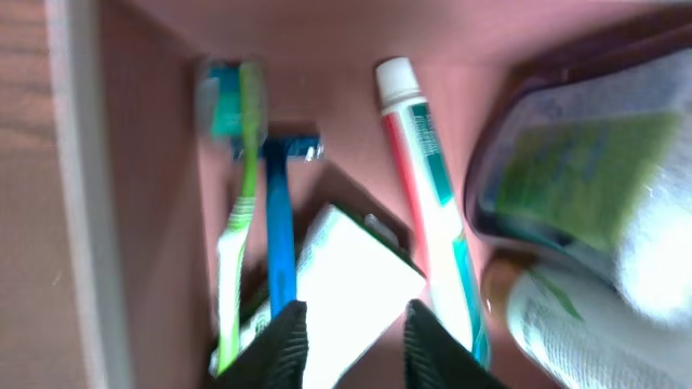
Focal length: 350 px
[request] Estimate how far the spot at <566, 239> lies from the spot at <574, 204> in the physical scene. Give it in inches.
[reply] ~0.5 inches
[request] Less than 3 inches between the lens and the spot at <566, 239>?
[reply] no
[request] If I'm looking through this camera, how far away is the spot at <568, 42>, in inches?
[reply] ~5.3 inches
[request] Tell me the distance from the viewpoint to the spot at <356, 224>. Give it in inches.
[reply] ~5.9 inches
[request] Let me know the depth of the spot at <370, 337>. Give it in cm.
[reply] ~15.5 centimeters
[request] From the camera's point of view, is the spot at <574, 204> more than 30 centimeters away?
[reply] no
